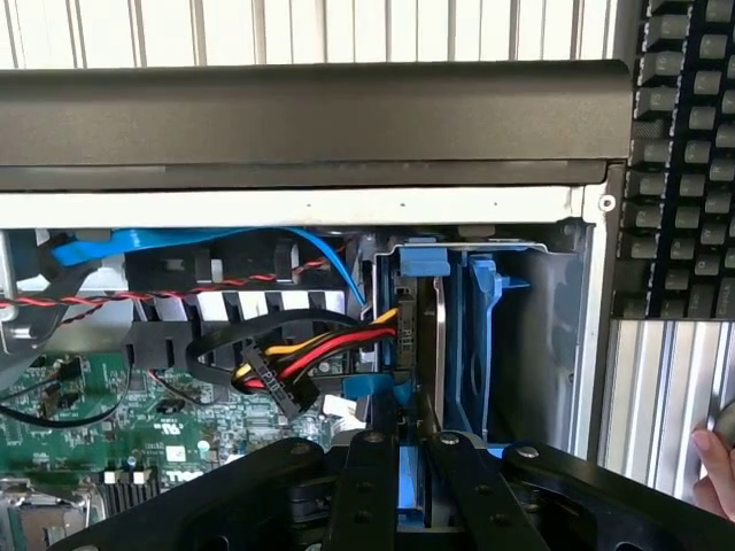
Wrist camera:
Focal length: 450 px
The range offset of the keyboard @ (685, 149) beyond the bright blue carrier @ (480, 333) is 7 centimeters.
Taking depth into account, the disk @ (428, 344) and the keyboard @ (685, 149) are 22 centimeters apart.
The surface at (144, 350) sits 23 centimeters from the camera.
Seen from the camera, of the surface at (25, 214) and the surface at (528, 48) the further one is the surface at (528, 48).
Depth-wise, of the surface at (255, 423) and the surface at (416, 297), the nearer is the surface at (416, 297).
In this image, the depth of the disk @ (428, 344) is roughly 17 centimeters.
Taking depth into account, the surface at (363, 39) and the bright blue carrier @ (480, 333) are 21 centimeters apart.
Of the two, the surface at (461, 201) and the surface at (363, 39), the one nearest the camera is the surface at (461, 201).
